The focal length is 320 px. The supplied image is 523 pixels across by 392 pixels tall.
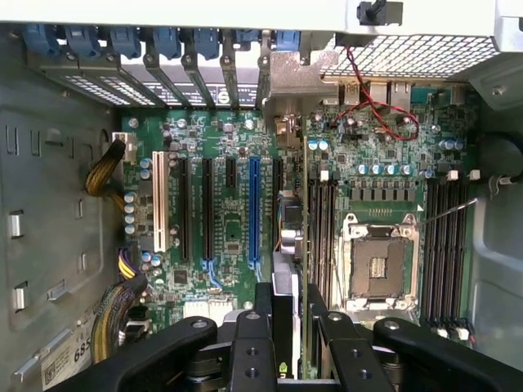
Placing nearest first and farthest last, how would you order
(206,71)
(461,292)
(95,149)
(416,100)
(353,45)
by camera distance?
(353,45) < (206,71) < (95,149) < (416,100) < (461,292)

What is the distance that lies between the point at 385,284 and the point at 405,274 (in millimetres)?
22

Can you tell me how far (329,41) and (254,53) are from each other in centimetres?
4.5

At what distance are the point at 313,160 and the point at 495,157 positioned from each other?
0.156 m

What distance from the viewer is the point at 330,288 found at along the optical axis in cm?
29.6

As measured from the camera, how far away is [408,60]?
0.208 metres

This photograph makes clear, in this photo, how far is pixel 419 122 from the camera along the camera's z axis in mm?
288

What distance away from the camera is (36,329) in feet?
0.581

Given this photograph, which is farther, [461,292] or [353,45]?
[461,292]

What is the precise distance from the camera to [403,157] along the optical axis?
0.291 meters

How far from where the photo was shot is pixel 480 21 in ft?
0.443

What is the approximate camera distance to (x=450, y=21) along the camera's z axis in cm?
13.4

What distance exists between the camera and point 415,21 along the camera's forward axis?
0.440 feet

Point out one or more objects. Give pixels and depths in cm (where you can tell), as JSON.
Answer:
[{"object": "gpu", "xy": [291, 237]}, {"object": "empty silver processor socket", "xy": [380, 265], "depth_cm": 29.7}]

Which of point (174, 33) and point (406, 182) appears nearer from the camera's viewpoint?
point (174, 33)

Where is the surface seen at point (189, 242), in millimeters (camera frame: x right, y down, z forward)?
(-64, 38, 286)

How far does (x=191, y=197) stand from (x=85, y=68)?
0.450 ft

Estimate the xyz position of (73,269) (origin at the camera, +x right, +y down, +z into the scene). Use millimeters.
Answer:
(-127, 48, 216)
